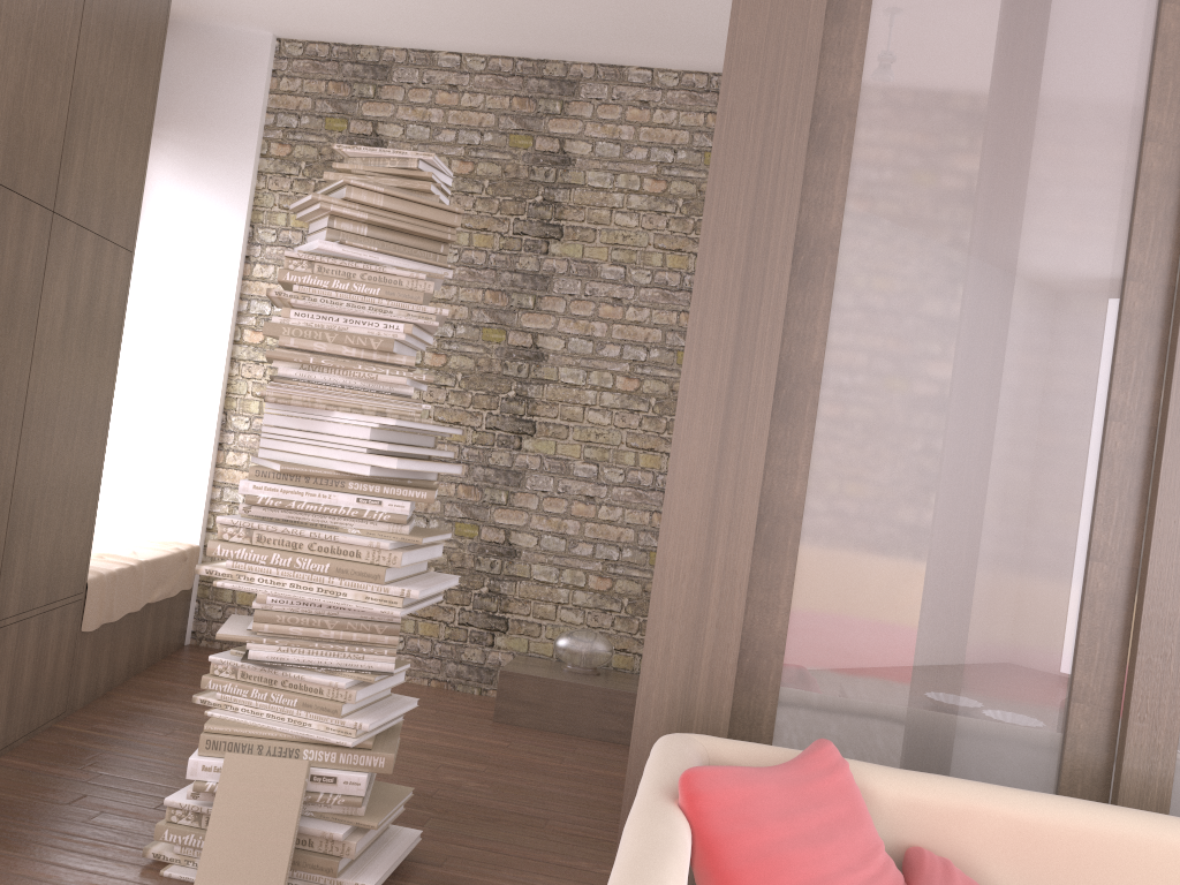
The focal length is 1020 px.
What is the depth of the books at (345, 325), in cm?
304.0
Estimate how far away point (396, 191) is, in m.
3.040
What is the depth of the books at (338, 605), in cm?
298.5
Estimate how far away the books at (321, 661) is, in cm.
298.2
